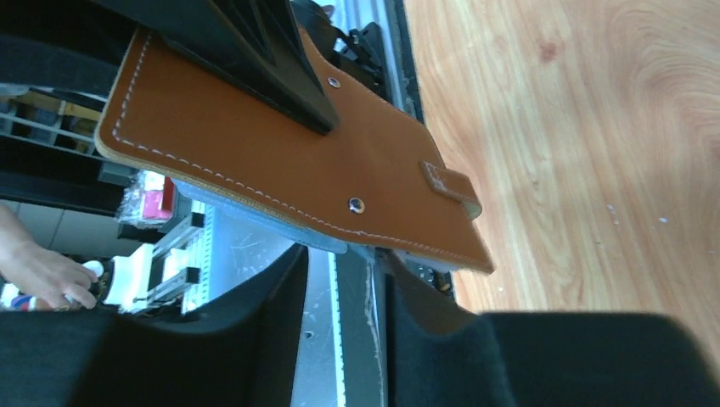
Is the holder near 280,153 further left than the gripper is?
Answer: Yes
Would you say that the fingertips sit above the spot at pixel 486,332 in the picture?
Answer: Yes
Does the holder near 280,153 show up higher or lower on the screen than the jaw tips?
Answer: Higher
